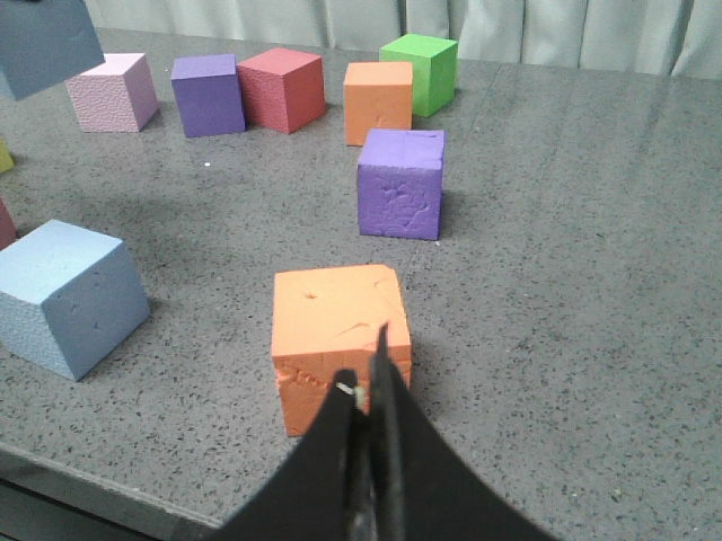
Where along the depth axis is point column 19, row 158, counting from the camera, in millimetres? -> 535 millimetres
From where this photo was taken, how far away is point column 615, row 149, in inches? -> 20.3 inches
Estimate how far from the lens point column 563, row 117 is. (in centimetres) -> 57.1 centimetres
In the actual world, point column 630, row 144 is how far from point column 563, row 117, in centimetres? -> 7.7 centimetres
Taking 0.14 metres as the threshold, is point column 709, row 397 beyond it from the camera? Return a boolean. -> True
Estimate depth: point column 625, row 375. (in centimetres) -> 30.6 centimetres
